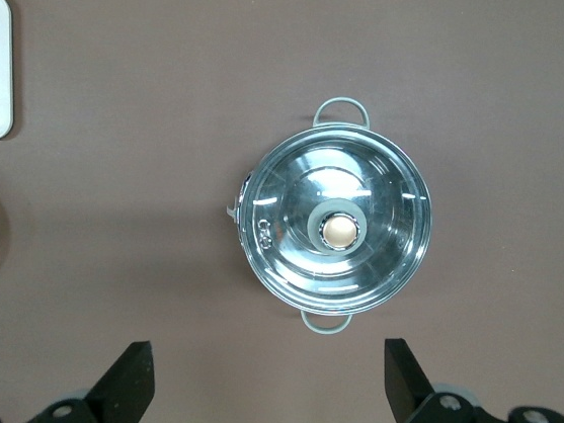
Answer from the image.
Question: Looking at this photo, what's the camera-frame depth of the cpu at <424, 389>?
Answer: No cpu in this image

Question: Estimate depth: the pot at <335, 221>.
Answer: 43.8cm

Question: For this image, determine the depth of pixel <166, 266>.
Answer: 64.1cm

